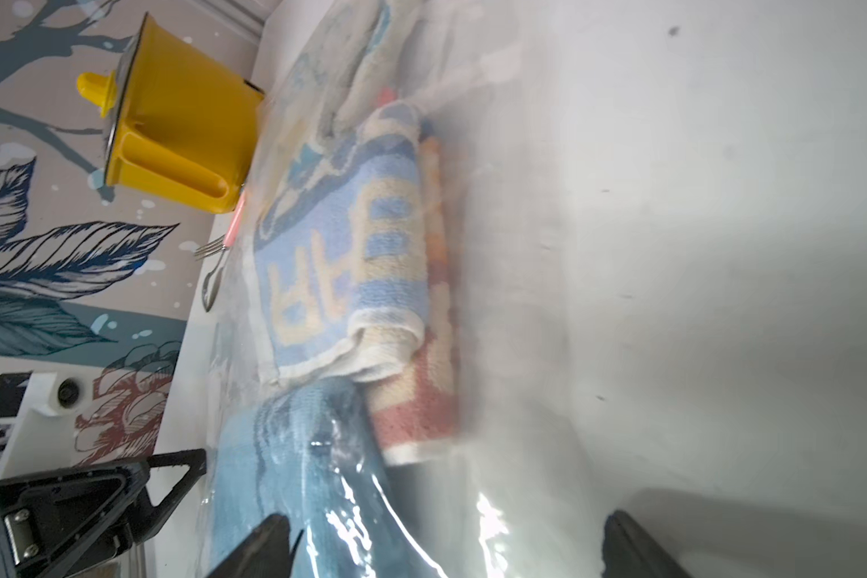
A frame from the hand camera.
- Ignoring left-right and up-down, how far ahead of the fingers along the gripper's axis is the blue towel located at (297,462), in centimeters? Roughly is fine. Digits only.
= 4
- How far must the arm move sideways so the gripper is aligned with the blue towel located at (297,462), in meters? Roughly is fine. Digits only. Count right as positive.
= -0.06
